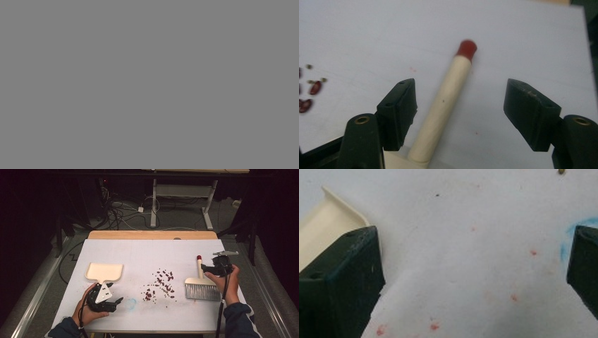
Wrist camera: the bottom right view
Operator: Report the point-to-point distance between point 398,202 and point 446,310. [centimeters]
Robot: 9.7
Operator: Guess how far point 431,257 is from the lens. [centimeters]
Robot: 17.1
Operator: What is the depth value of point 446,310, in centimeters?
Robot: 14.9
